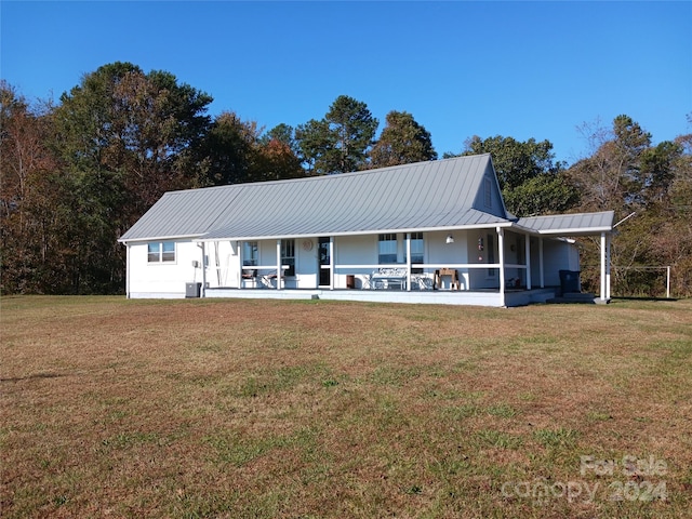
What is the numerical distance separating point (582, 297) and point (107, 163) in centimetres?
2751

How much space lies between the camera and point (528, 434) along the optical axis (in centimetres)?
429

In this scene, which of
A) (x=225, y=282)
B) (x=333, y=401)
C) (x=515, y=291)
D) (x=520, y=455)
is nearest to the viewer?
(x=520, y=455)

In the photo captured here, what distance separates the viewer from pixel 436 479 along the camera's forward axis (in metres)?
3.49

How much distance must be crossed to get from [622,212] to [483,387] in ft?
97.5

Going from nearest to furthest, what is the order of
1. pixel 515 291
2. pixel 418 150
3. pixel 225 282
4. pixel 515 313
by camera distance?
pixel 515 313
pixel 515 291
pixel 225 282
pixel 418 150

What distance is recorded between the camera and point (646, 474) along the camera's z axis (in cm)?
355

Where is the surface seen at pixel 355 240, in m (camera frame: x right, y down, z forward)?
(0.33, -0.69, 18.33)

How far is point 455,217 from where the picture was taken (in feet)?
51.1

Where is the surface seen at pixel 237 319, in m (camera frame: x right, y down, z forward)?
(-2.50, 1.38, 11.61)

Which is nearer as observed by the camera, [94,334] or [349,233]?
[94,334]

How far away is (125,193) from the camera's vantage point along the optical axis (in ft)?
100

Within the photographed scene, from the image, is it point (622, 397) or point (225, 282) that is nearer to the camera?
point (622, 397)

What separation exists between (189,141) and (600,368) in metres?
32.0

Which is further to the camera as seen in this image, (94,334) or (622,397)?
(94,334)

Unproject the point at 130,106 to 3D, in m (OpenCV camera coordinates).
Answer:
(-13.53, -9.60, 31.59)

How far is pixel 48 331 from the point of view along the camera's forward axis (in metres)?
10.5

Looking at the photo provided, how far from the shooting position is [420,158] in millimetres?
40625

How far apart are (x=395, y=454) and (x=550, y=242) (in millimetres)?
18909

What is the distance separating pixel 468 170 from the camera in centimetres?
1881

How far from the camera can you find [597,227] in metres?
15.9

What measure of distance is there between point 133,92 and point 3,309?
19.6 metres

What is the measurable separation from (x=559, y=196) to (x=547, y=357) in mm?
26603
